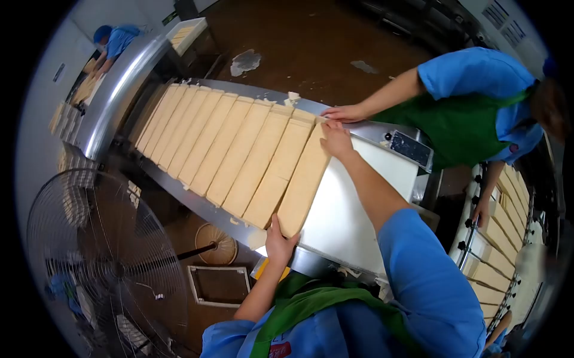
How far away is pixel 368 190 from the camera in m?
0.347

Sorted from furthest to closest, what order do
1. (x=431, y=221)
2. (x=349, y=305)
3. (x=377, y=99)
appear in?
(x=431, y=221)
(x=377, y=99)
(x=349, y=305)

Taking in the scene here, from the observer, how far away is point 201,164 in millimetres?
588

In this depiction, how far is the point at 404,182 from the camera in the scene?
0.558 m

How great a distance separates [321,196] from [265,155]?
0.215 m

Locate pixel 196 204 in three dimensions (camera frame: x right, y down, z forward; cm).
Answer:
(-37.2, 9.5, 60.8)

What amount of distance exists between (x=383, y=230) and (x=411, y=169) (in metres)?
0.388

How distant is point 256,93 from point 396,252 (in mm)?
714

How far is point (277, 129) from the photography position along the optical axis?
57.5 centimetres

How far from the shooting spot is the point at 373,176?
372 mm

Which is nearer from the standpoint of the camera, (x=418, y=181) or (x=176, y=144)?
(x=176, y=144)

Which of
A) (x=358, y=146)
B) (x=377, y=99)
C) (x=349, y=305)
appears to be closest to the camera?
(x=349, y=305)

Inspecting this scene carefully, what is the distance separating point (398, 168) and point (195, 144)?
73.6cm

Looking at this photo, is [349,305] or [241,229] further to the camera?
[241,229]

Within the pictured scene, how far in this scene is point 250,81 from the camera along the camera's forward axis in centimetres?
183.7

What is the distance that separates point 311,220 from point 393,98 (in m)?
0.455

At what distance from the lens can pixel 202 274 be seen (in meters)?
1.403

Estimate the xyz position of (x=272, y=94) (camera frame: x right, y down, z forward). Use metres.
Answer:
(-0.096, -0.333, 0.669)

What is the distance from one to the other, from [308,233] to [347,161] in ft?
0.844

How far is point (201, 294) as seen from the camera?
4.489 ft

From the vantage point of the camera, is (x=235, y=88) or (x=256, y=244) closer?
(x=256, y=244)

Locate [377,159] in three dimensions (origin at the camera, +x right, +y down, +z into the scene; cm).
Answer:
(28.3, -6.7, 59.8)

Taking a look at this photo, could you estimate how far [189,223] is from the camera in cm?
135.7
